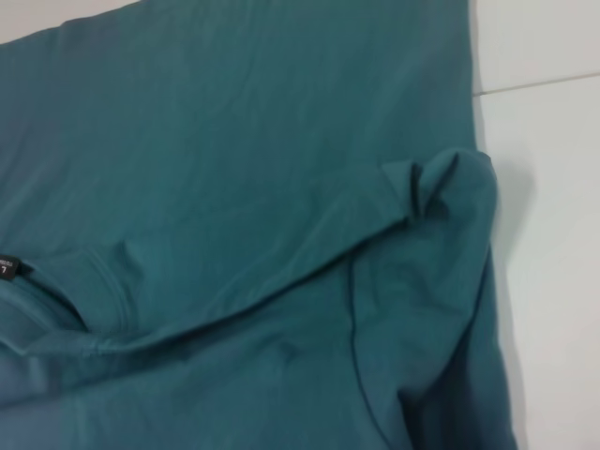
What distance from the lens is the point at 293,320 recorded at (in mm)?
273

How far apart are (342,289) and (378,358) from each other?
4.1 centimetres

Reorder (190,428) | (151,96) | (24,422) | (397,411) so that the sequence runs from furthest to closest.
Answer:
(151,96) > (24,422) > (190,428) > (397,411)

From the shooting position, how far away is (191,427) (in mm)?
262

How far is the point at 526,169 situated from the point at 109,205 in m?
0.25

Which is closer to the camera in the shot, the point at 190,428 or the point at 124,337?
the point at 190,428

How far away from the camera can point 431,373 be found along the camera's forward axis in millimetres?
234

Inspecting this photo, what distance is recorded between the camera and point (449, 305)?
0.24m

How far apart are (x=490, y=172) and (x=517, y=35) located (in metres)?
0.12

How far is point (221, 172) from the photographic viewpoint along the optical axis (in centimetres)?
35.0

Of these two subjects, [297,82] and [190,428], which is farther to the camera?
[297,82]

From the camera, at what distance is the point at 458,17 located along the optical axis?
1.157 feet

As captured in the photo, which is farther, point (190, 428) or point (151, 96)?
point (151, 96)

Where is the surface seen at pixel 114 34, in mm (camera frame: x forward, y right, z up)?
(489, -163, 165)

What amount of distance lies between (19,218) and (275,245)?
201 mm

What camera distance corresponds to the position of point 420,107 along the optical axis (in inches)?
12.67

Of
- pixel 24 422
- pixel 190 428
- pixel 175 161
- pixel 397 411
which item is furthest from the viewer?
pixel 175 161

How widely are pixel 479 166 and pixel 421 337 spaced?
0.08 meters

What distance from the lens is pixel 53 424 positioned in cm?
29.0

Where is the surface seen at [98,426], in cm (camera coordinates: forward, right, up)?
(28.0, -10.1, -9.7)

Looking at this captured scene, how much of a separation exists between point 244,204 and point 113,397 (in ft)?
0.40

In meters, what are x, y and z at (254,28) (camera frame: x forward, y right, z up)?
(0.423, -0.038, 0.147)

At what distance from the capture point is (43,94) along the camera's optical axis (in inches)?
18.66
